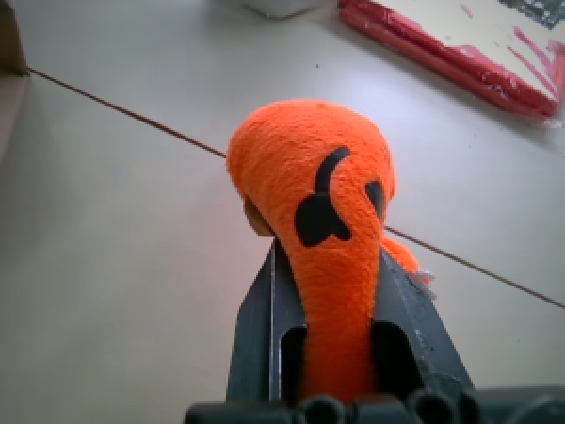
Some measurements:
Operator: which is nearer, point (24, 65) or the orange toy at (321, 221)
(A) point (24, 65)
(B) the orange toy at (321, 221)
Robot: B
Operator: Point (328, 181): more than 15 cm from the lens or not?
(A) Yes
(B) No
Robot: B
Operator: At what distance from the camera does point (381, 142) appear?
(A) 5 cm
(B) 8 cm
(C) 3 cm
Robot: B
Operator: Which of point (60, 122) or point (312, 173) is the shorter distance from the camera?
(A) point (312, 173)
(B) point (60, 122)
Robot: A
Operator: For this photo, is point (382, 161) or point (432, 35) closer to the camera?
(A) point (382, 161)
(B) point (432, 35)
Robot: A
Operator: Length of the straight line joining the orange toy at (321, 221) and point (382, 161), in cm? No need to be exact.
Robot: 2 cm
